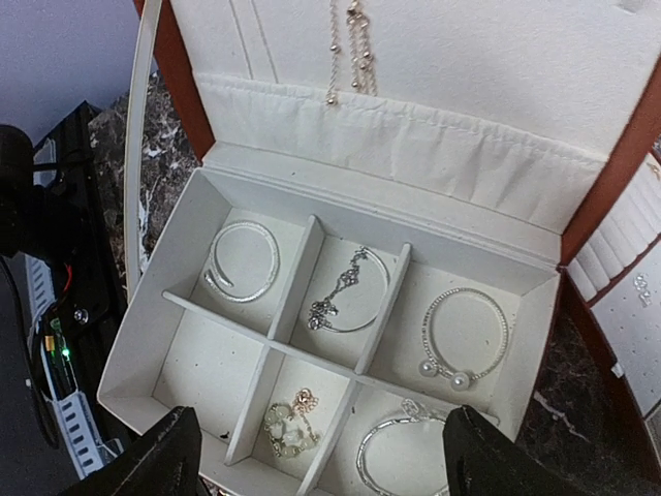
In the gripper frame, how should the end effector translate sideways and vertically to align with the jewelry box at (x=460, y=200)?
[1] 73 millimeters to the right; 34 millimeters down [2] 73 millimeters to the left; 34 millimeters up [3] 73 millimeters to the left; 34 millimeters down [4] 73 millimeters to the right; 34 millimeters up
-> [4] 73 millimeters to the right; 34 millimeters up
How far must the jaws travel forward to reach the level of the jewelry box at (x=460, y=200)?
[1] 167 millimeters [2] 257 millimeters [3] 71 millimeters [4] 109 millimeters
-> [4] 109 millimeters
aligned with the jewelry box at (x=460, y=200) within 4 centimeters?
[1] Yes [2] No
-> [2] No
